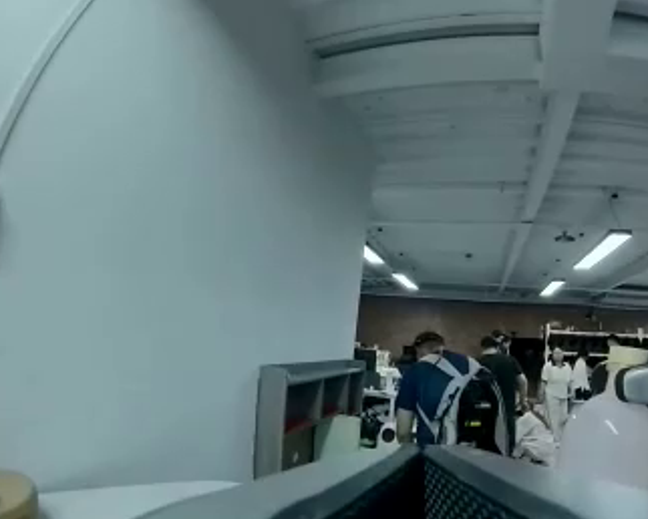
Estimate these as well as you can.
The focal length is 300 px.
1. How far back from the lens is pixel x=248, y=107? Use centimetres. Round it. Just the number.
121
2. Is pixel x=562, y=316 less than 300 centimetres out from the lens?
Nope
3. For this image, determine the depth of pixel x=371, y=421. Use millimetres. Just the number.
3834
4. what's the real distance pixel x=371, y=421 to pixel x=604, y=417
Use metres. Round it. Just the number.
4.31
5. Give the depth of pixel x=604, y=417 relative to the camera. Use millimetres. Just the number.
123
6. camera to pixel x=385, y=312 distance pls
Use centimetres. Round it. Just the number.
525
